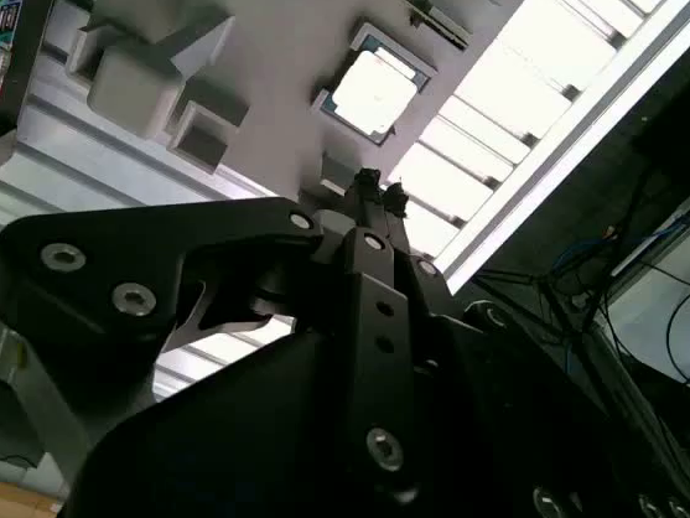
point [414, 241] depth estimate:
39.5 cm
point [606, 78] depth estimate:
32.4 cm
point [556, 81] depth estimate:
32.5 cm
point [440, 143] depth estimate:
34.9 cm
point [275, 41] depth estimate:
30.2 cm
